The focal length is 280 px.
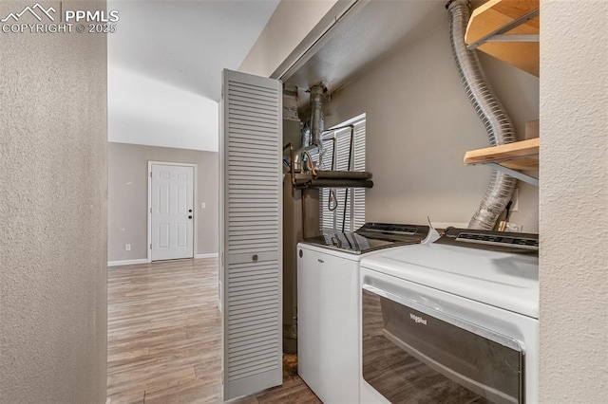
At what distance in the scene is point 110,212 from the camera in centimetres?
522

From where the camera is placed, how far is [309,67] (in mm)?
2320

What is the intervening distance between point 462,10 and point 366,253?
4.62 ft

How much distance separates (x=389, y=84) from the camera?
222 cm

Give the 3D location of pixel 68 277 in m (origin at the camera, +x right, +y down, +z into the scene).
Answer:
(-0.83, 0.27, 0.98)

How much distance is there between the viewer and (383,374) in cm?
118

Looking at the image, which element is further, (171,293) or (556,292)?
(171,293)

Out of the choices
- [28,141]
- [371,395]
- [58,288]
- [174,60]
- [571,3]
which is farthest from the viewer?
[174,60]

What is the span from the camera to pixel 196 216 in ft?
19.4

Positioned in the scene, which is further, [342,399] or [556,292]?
[342,399]

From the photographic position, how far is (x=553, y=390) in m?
0.51

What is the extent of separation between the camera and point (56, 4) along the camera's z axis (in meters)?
0.90

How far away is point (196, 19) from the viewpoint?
1850mm

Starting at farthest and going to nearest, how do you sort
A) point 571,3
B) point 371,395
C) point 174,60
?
1. point 174,60
2. point 371,395
3. point 571,3

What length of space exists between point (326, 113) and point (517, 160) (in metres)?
2.23

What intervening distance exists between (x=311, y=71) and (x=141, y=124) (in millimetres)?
3131

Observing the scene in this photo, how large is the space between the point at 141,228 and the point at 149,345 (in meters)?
3.72

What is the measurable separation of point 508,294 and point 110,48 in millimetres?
2863

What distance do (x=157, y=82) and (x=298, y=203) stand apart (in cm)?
193

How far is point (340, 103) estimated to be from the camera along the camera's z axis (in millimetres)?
2834

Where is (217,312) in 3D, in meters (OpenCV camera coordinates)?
(-0.95, 1.21, 3.04)

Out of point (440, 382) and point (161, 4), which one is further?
point (161, 4)

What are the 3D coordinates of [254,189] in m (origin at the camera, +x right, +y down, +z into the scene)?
(-0.31, -0.08, 1.73)
